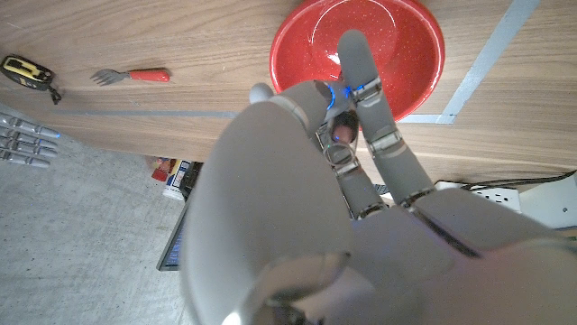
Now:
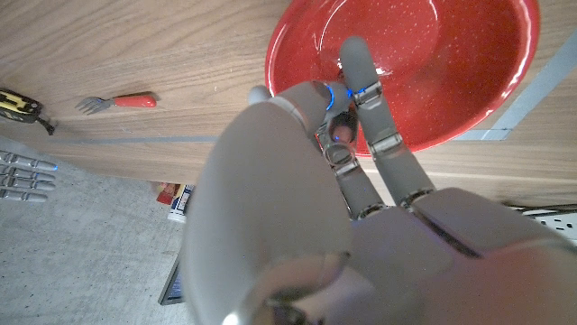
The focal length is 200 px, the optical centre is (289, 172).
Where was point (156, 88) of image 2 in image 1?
[170, 65]
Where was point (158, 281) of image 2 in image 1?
[152, 254]
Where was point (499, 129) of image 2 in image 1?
[447, 115]
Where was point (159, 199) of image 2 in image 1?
[154, 175]
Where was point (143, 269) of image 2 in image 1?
[138, 242]
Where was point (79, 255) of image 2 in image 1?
[77, 225]
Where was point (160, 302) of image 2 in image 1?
[158, 268]
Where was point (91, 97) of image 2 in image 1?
[106, 70]
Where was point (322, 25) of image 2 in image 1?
[313, 24]
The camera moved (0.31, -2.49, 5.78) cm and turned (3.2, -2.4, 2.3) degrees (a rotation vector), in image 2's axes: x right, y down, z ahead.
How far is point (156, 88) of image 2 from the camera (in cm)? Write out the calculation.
Same point in image 1: (170, 65)
Lens distortion: small, but non-square pixels can throw off triangulation
Depth by eye ≈ 27.9 cm
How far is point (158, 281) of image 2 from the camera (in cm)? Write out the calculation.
Same point in image 1: (152, 254)
Lens distortion: small, but non-square pixels can throw off triangulation
Depth by eye ≈ 117.5 cm
